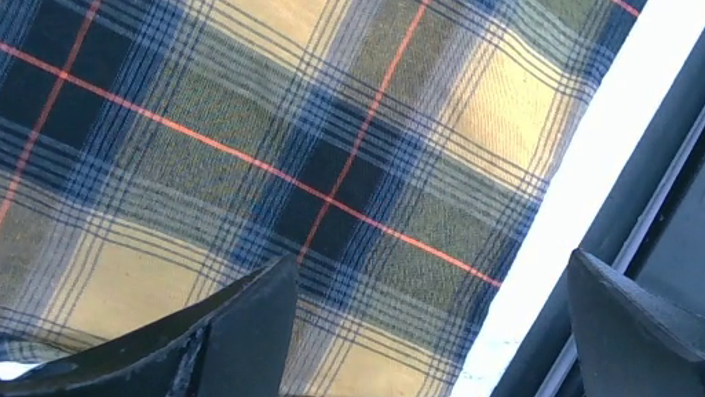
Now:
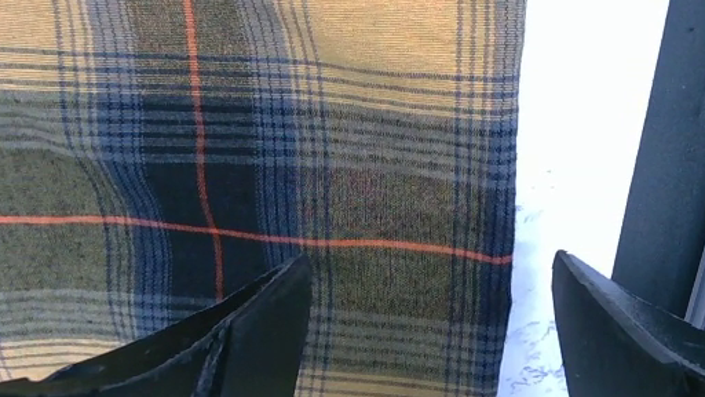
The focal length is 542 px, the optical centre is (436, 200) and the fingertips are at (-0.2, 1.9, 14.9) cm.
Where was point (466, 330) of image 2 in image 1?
[457, 322]
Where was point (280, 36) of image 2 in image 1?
[440, 106]
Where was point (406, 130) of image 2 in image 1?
[483, 187]
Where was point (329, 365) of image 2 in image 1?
[365, 318]
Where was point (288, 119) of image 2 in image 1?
[415, 152]
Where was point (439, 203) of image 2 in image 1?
[478, 236]
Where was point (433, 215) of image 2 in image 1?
[470, 242]
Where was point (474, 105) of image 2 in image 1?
[527, 189]
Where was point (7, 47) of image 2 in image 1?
[281, 34]
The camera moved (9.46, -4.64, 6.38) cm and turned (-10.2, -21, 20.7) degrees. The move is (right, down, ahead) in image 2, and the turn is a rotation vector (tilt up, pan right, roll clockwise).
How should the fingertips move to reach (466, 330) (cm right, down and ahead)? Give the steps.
Match in image 1: (457, 322)
Lens distortion: small
Corrected for the turn = (457, 322) rotated by (10.2, 21, -20.7) degrees = (690, 177)
Parallax in x = 690 − 466 = 224 px
Pixels from centre = 690 − 436 = 254 px
Depth = (focal length × move right − pixels from centre × move ahead) ÷ parallax = (542 × 9.46 − 254 × 6.38) ÷ 224 = (5127.32 − 1620.52) ÷ 224 = 3506.8 ÷ 224 = 15.7 cm
Right of the camera = (x − centre x) × depth ÷ focal length = (466 − 436) × 15.7 ÷ 542 = 0.9 cm
Down from the camera = (y − centre y) × depth ÷ focal length = (330 − 200) × 15.7 ÷ 542 = 3.8 cm
Offset = (right, down, depth) − fingertips = (0.9, 3.8, 15.7) − (-0.2, 1.9, 14.9) = (1.1, 1.9, 0.8) cm
Would the fingertips close on that exact spot? no
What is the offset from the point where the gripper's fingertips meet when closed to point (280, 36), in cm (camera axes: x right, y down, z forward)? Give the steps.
Match in image 1: (440, 106)
Lens distortion: small
Corrected for the turn = (440, 106) rotated by (10.2, 21, -20.7) degrees = (592, -39)
Parallax in x = 592 − 280 = 312 px
Pixels from centre = 592 − 436 = 156 px
Depth = (focal length × move right − pixels from centre × move ahead) ÷ parallax = (542 × 9.46 − 156 × 6.38) ÷ 312 = (5127.32 − 995.28) ÷ 312 = 4132.04 ÷ 312 = 13.2 cm
Right of the camera = (x − centre x) × depth ÷ focal length = (280 − 436) × 13.2 ÷ 542 = -3.8 cm
Down from the camera = (y − centre y) × depth ÷ focal length = (36 − 200) × 13.2 ÷ 542 = -4.0 cm
Offset = (right, down, depth) − fingertips = (-3.8, -4.0, 13.2) − (-0.2, 1.9, 14.9) = (-3.6, -5.9, -1.7) cm
Would the fingertips close on that exact spot? no
